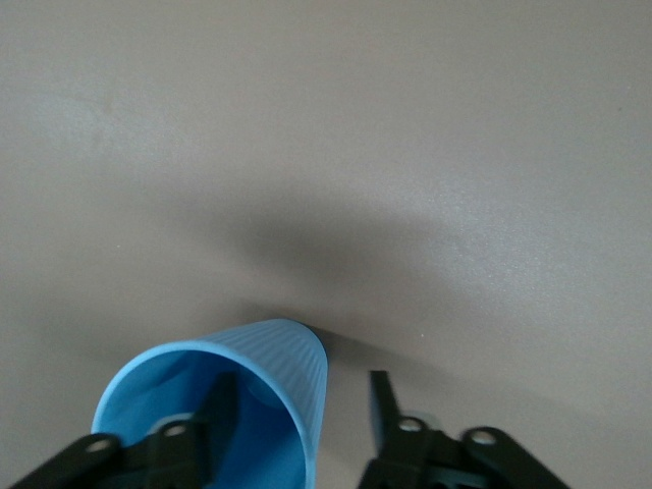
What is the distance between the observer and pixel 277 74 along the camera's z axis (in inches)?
9.32

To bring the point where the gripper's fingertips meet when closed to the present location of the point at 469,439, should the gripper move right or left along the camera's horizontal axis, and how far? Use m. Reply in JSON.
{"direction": "right", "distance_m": 0.049}

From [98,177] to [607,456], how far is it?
13.60 inches

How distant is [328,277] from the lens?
23.5 centimetres

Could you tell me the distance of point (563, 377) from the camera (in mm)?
214

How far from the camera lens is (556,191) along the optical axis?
212 millimetres

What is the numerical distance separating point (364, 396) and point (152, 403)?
117 millimetres

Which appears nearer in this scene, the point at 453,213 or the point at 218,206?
the point at 453,213

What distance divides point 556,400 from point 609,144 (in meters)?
0.14

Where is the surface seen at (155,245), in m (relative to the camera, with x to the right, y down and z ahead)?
(-0.112, -0.001, 0.253)

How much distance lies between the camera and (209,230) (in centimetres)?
24.6

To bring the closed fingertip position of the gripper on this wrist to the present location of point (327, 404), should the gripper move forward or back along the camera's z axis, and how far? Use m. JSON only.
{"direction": "forward", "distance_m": 0.072}

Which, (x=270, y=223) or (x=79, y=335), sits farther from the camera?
(x=79, y=335)

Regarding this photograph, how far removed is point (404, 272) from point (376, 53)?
0.13 m

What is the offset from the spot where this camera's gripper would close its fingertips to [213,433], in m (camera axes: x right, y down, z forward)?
(-0.027, 0.002, -0.035)

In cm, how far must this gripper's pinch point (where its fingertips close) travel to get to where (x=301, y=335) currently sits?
4.9

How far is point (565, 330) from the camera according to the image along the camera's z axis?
0.698 feet

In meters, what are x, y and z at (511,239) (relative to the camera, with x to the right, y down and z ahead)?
(0.101, -0.003, 0.217)

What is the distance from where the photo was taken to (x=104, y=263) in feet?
0.85

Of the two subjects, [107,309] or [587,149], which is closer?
[587,149]

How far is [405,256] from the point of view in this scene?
226mm

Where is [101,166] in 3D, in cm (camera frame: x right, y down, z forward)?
(-15.0, -5.3, 25.8)

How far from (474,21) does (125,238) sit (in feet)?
0.81

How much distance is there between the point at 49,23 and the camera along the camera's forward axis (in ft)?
0.86

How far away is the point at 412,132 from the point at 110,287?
0.708 ft
